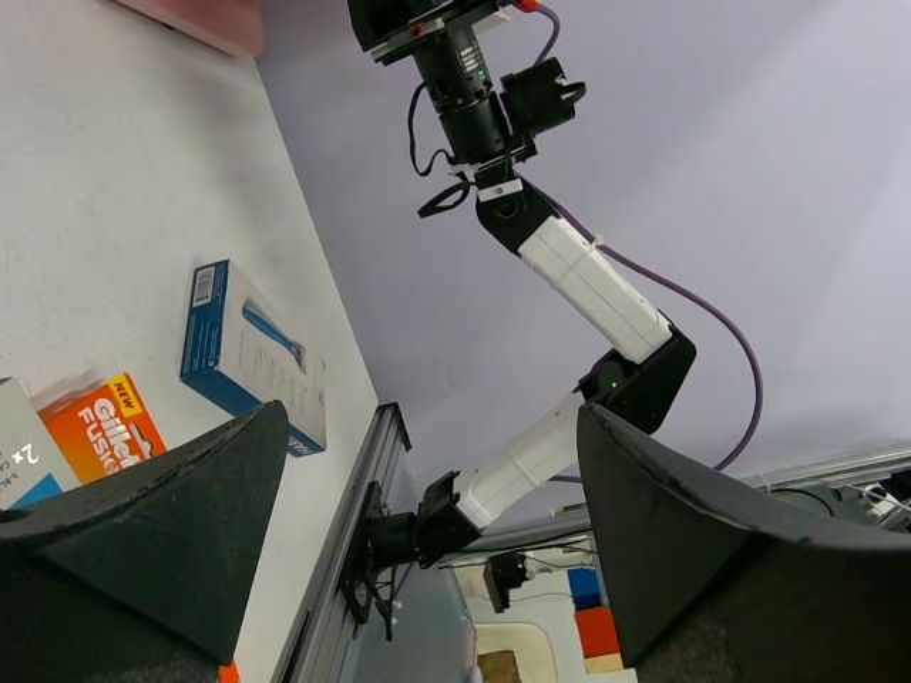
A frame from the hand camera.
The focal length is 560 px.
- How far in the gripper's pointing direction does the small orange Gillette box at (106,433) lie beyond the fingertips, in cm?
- About 7.5cm.
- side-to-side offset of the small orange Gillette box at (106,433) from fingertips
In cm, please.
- 19.0cm to the left, approximately.
